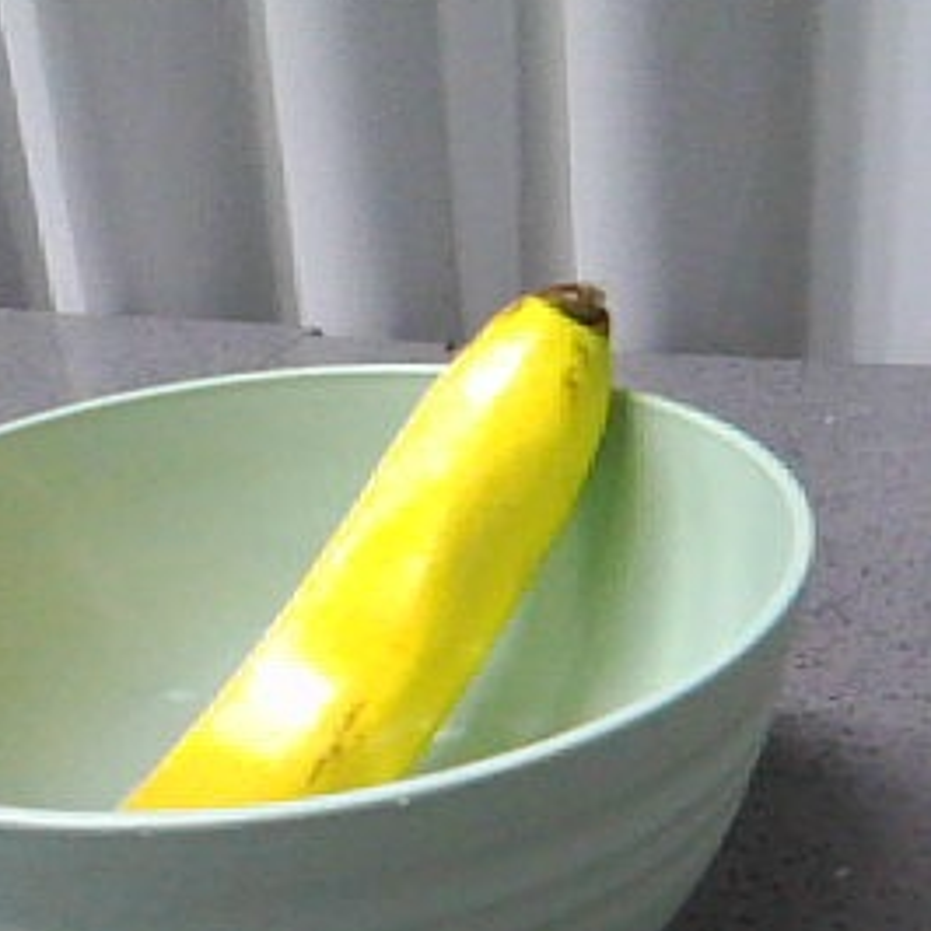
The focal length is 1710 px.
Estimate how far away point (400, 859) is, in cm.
23.9
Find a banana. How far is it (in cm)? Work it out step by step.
Location: (372, 652)
Endpoints: (337, 529), (492, 643)
Span in pixels = √((492 − 337)² + (643 − 529)²) = 192 px
True span ≈ 4.0 cm
Depth = focal length × true span ÷ span in pixels = 1710 × 4.0 ÷ 192 = 35.6 cm
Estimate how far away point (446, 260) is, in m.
0.771
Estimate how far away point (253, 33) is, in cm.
75.3
